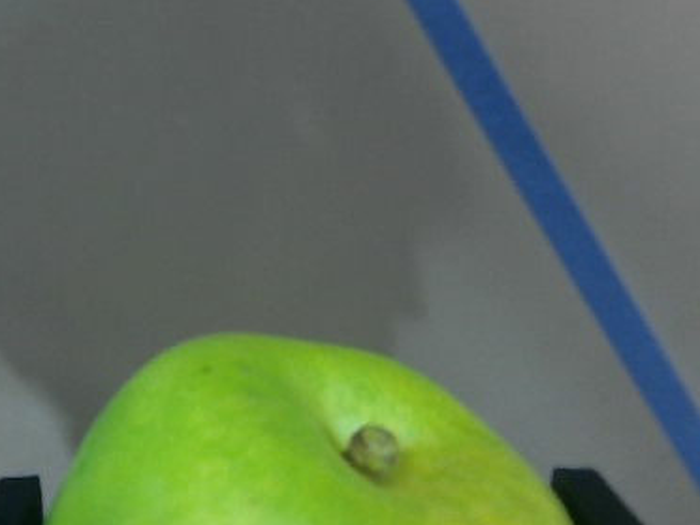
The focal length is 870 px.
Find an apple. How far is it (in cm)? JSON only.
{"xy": [266, 482], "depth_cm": 13.3}
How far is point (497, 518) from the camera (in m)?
0.134
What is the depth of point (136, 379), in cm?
15.9
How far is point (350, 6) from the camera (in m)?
0.189
